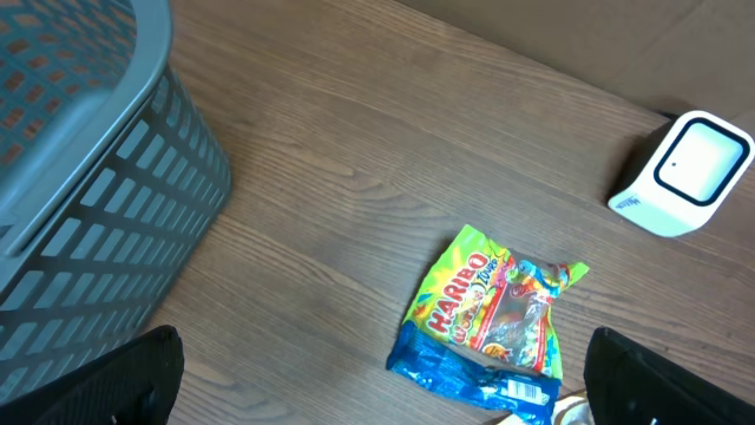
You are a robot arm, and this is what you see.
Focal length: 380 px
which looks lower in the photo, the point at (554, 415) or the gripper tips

In the photo, the point at (554, 415) appears lower than the gripper tips.

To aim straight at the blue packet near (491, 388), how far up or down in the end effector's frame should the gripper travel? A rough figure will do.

To bring the jaws onto the blue packet near (491, 388) vertically in the wrist view, the gripper should travel 271 mm down.

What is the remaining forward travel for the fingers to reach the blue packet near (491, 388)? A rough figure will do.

Ignoring sideways offset, the blue packet near (491, 388) is ahead of the fingertips along the gripper's pointing direction by 209 mm.

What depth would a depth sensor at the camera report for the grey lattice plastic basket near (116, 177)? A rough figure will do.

In camera coordinates, the grey lattice plastic basket near (116, 177) has a depth of 240 mm.

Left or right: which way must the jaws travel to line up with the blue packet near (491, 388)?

Compared with the jaws, the blue packet near (491, 388) is off to the right.

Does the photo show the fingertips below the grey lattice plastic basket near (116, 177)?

Yes.

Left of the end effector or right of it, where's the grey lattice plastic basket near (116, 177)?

From the hand's current position, the grey lattice plastic basket near (116, 177) is to the left.

